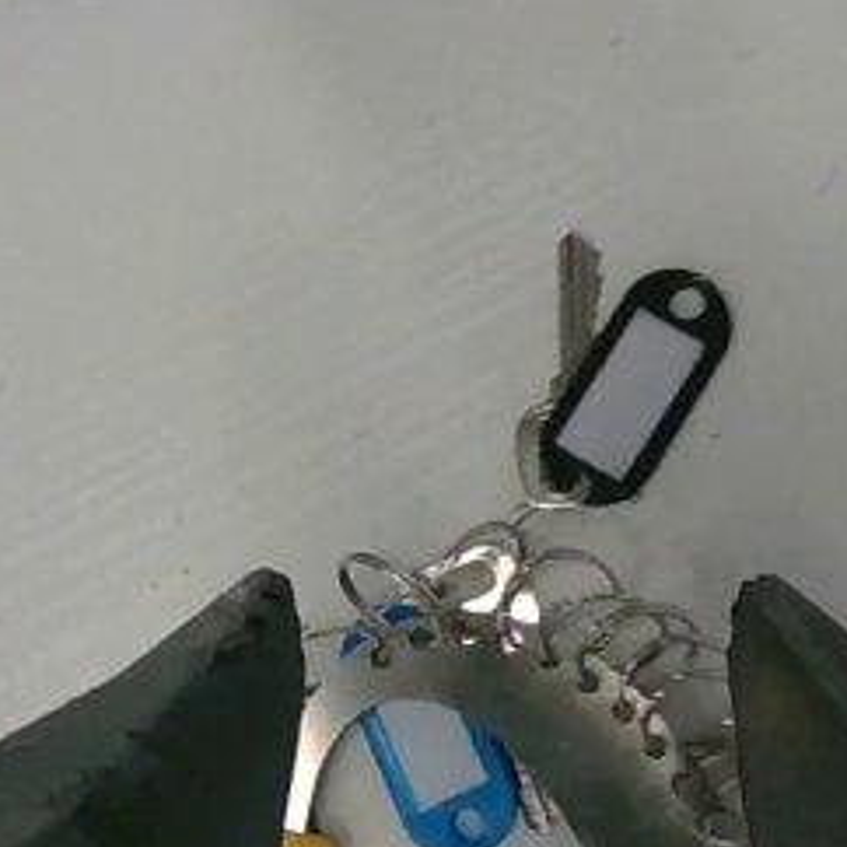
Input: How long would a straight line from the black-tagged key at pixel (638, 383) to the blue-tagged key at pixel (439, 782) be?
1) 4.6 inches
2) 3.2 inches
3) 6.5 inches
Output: 2
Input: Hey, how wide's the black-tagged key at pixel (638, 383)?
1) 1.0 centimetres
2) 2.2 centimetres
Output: 2
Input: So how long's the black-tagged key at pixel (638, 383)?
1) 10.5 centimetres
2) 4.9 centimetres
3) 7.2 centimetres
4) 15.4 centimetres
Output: 2
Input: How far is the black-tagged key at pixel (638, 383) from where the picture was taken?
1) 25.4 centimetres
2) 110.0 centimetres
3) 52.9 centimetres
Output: 1
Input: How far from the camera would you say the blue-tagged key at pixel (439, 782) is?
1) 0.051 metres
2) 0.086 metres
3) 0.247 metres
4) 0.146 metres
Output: 3
